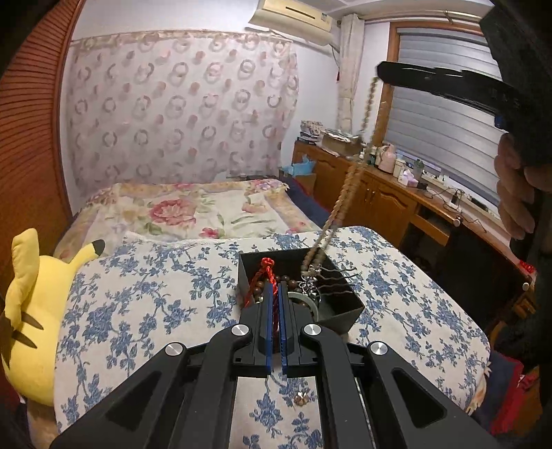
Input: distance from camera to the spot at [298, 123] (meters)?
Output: 2.19 metres.
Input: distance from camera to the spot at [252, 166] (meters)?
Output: 2.19 metres.
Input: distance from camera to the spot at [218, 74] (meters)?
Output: 1.56 metres.
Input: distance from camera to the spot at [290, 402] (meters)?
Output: 0.16 metres.
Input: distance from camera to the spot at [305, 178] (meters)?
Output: 1.97 metres.
